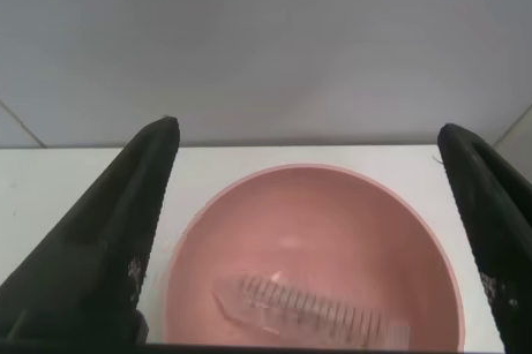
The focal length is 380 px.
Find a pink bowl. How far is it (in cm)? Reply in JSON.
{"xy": [306, 226], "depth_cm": 25.0}
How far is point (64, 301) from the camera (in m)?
0.07
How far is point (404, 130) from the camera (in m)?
0.31
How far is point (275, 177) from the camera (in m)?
0.23
